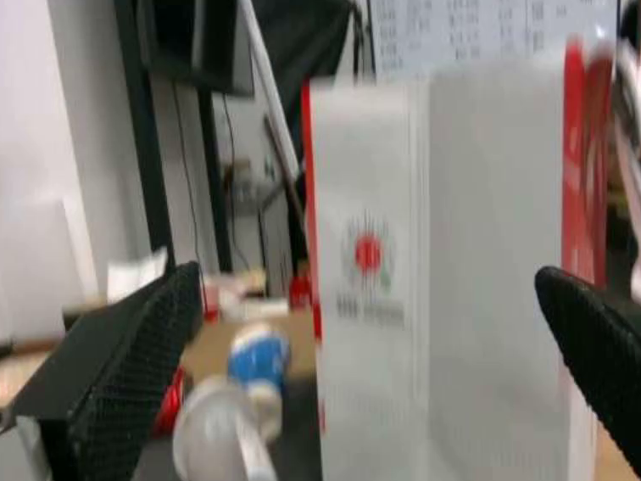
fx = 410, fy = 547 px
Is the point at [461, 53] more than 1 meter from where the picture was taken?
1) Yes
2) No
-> 1
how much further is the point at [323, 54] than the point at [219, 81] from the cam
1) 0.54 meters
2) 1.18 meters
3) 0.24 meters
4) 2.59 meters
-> 3
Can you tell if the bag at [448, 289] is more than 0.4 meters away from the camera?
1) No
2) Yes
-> 1
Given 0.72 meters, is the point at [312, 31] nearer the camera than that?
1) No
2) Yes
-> 1
